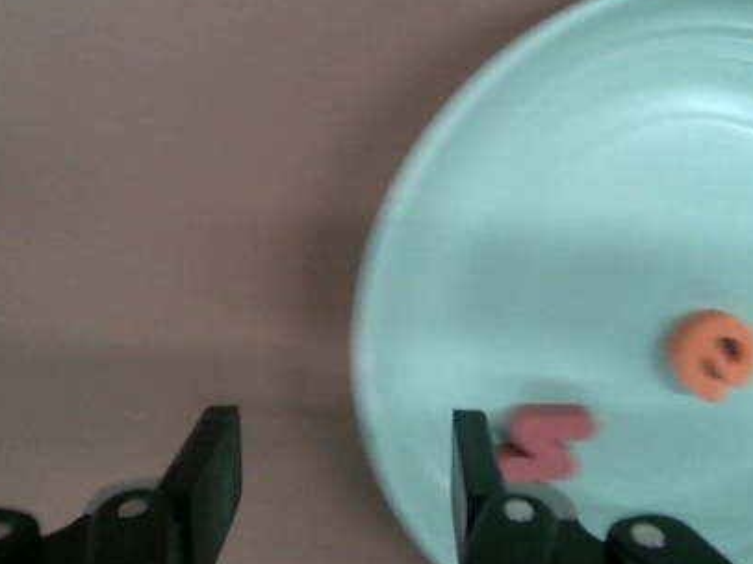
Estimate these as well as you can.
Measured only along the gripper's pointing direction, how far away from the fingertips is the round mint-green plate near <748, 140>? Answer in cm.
5 centimeters.
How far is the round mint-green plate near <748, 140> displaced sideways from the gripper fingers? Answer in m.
0.11 meters to the right.
